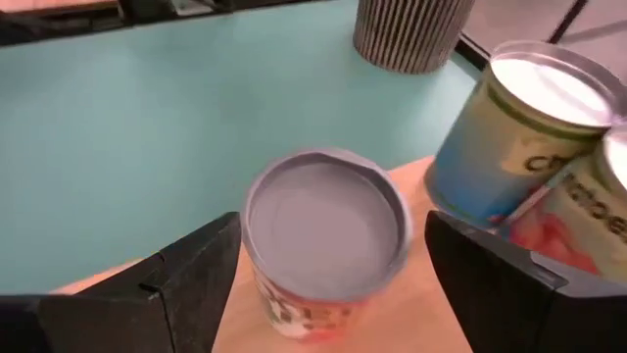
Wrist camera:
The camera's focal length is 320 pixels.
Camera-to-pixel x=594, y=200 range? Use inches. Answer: 5.1 inches.
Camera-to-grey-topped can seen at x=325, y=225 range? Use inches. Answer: 4.5 inches.
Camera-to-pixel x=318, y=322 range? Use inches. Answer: 4.8 inches.
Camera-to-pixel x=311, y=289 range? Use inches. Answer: 4.0 inches.
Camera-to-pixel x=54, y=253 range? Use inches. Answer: 8.8 inches.
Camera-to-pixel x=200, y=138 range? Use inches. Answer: 11.7 inches.
